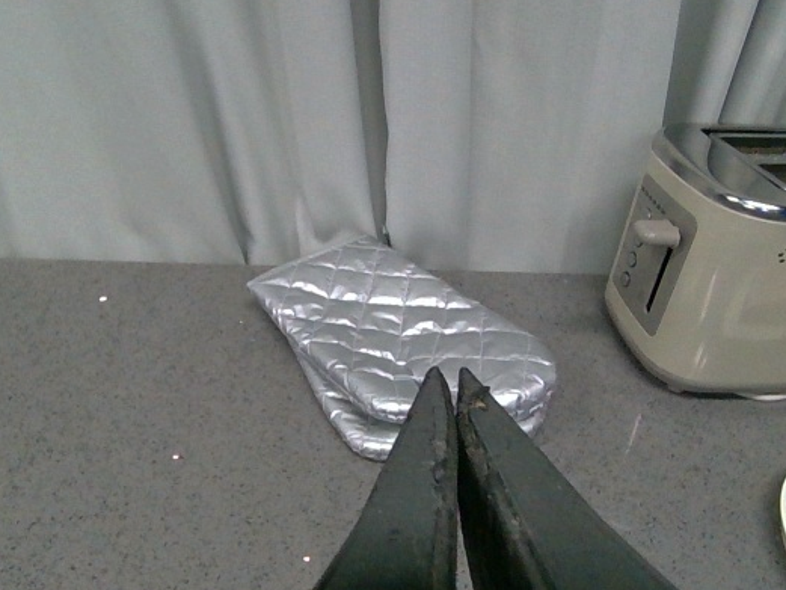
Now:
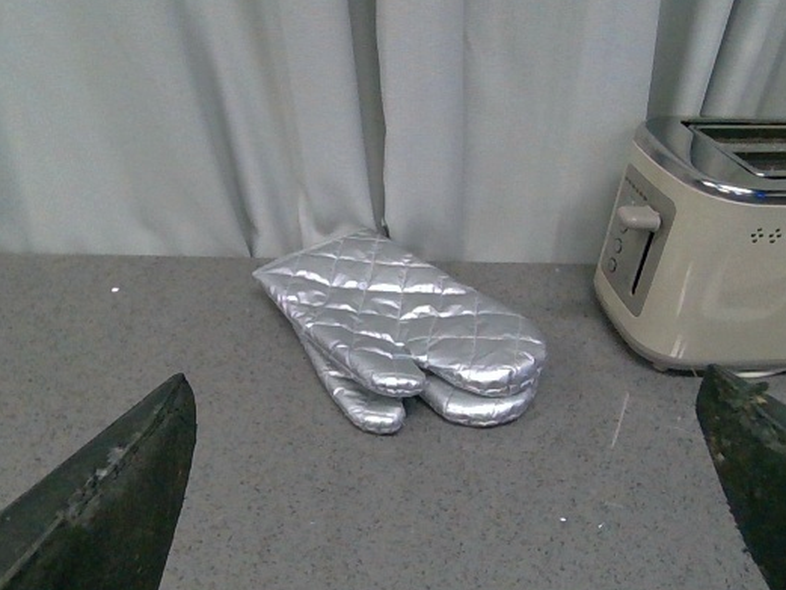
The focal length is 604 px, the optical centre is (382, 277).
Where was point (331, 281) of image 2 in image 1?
[329, 293]
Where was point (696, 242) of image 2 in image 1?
[718, 260]
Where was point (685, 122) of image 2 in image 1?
[705, 131]
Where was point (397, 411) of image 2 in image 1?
[398, 437]
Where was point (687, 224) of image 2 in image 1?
[708, 240]
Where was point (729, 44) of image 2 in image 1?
[751, 47]
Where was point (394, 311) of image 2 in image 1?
[395, 326]
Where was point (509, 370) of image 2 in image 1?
[517, 395]
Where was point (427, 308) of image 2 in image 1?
[430, 324]
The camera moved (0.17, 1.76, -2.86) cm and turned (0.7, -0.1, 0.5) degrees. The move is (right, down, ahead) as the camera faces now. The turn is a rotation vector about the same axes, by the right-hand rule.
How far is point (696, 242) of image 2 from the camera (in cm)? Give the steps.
In image 1: (718, 260)
Lens distortion: small
With the camera's turn undone = (718, 260) rotated by (-0.7, 0.1, -0.5) degrees = (719, 264)
Parallax in x = 719 - 696 = 23 px
Pixels from centre = 719 - 382 = 337 px
Depth = (focal length × move right - pixels from centre × move ahead) / parallax = (604 × 0.17 - 337 × (-2.86)) / 23 = (102.68 - (-963.82)) / 23 = 1066.5 / 23 = 46.4 cm
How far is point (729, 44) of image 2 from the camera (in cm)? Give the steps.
In image 1: (751, 47)
Lens distortion: small
With the camera's turn undone = (751, 47) rotated by (-0.7, 0.1, -0.5) degrees = (749, 52)
Parallax in x = 749 - 729 = 20 px
Pixels from centre = 749 - 382 = 367 px
Depth = (focal length × move right - pixels from centre × move ahead) / parallax = (604 × 0.17 - 367 × (-2.86)) / 20 = (102.68 - (-1049.62)) / 20 = 1152.3 / 20 = 57.6 cm
